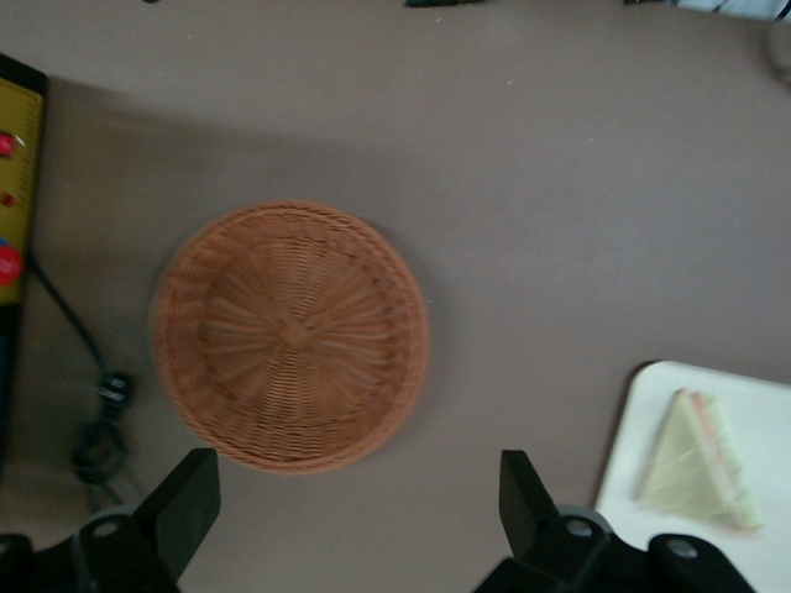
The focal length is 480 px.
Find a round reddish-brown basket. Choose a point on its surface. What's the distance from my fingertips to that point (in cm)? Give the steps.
Where the fingertips would meet: pixel (363, 456), depth ≈ 16.3 cm
Round reddish-brown basket: pixel (292, 320), depth ≈ 54.2 cm
Ahead = object depth − fingertip depth = 54.2 − 16.3 = 37.9 cm
Right of the fingertips ≈ -10.8 cm
Down from the fingertips ≈ -3.2 cm
Total distance = √(ahead² + right² + down²) = √(37.9² + (-10.8)² + (-3.2)²) = 39.5 cm
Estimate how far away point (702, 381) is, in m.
0.552
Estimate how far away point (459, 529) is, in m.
0.585
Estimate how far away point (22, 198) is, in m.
0.517
